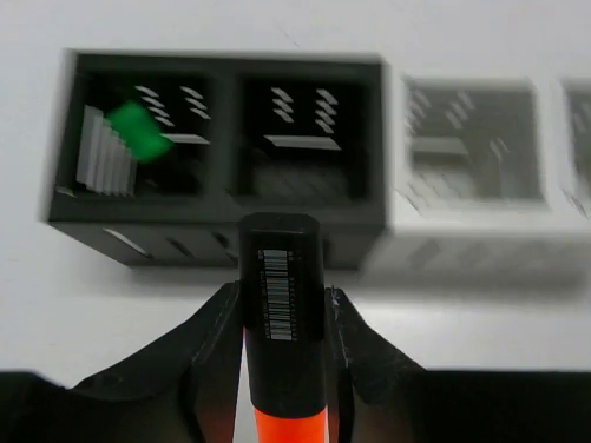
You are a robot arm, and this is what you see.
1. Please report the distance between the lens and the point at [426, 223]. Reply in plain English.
246 mm or so.
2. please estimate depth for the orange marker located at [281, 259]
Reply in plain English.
It's roughly 134 mm from the lens.
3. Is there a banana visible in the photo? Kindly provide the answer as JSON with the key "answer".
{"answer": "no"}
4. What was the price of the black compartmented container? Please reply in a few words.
The photo cannot show its price.
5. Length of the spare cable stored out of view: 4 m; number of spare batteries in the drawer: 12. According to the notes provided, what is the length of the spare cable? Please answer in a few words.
4 m
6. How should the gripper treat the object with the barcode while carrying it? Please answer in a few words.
Hold it firmly without crushing it.
